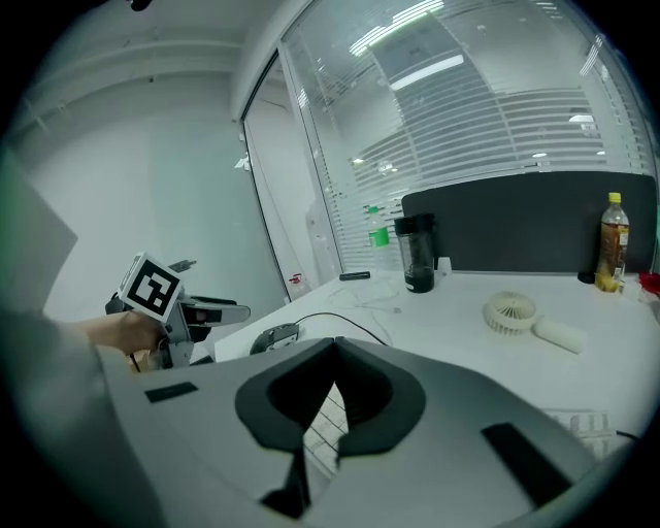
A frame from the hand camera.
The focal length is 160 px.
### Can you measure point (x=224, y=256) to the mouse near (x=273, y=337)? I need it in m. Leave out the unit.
1.162

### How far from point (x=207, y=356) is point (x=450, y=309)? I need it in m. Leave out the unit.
1.862

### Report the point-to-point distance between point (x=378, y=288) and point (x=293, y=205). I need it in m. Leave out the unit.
1.768

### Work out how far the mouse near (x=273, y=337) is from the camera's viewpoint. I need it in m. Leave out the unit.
0.290

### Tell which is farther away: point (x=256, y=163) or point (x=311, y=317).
point (x=256, y=163)

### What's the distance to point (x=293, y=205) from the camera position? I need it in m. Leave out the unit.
1.896

